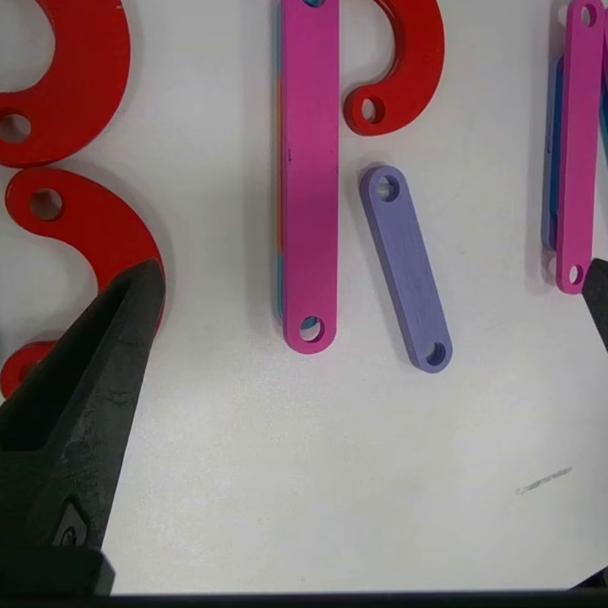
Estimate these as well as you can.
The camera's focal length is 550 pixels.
Q1. How long is the short purple bar at its longest point (centimeters)?
A1. 8.7 cm

Q2. how wide the short purple bar is (centimeters)?
A2. 2.0 cm

Q3. Depth of the short purple bar from the viewer (centimeters)?
A3. 21.4 cm

